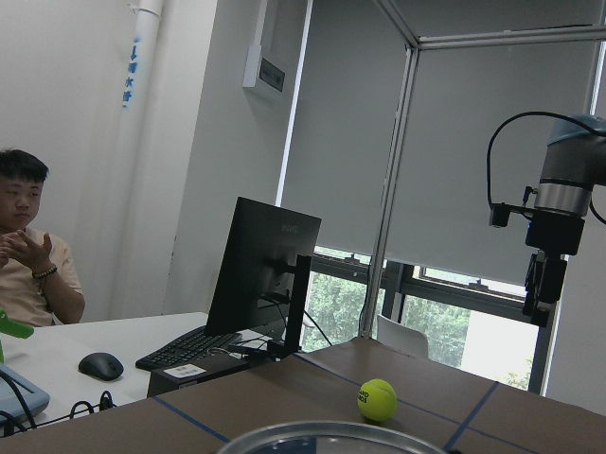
### Going by depth from the camera, is the spot at (490, 406) the nearer one relative to the spot at (104, 269)? Write 1 for yes and 0 for no.
1

